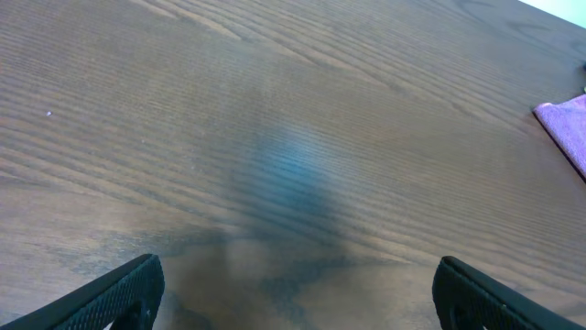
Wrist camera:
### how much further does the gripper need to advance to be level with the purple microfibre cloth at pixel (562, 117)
27.9 centimetres forward.

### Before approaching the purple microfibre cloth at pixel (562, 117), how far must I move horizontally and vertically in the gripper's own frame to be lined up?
Go 32.6 centimetres right and 3.4 centimetres down.

